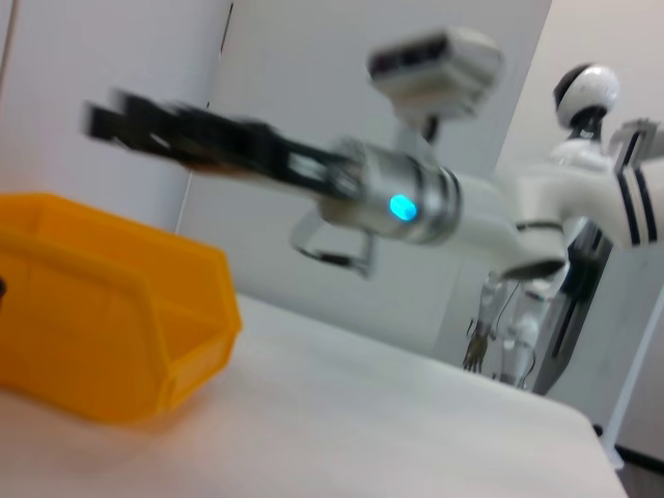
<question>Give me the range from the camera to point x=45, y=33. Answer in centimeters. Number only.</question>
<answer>53.2</answer>
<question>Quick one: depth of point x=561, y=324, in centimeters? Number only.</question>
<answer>202.9</answer>
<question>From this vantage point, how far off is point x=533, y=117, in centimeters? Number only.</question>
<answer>261.8</answer>
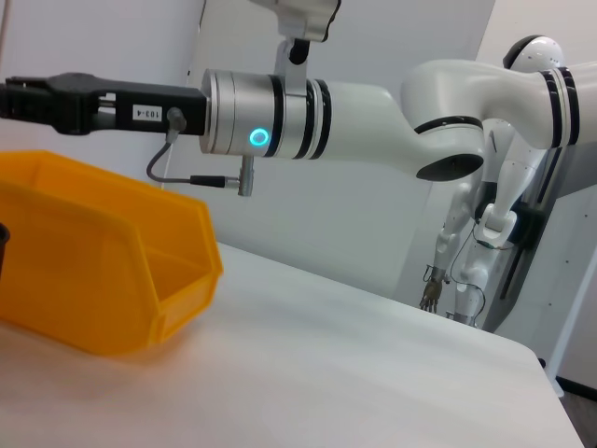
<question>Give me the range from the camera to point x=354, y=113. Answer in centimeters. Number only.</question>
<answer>49.0</answer>
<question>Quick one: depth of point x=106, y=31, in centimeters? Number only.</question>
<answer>63.7</answer>
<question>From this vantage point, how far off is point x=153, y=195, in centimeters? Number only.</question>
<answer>56.0</answer>
